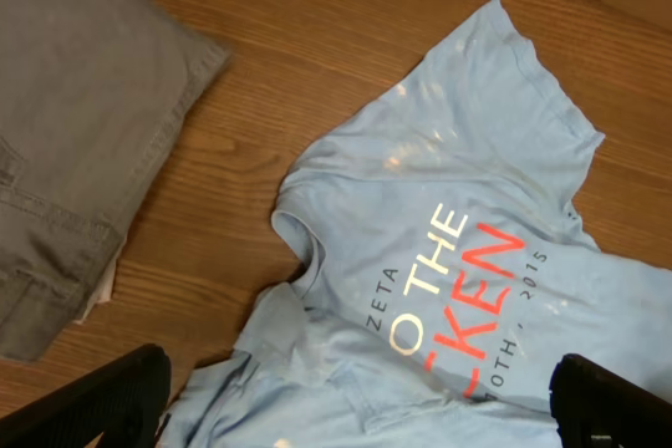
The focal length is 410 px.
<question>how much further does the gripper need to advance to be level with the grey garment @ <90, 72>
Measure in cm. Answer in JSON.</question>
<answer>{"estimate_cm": 21}</answer>
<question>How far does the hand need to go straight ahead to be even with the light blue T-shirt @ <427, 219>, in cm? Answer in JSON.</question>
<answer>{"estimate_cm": 27}</answer>
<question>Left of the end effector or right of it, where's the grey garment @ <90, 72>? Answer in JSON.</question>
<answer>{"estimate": "left"}</answer>
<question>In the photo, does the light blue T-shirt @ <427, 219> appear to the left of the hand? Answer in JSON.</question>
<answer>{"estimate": false}</answer>
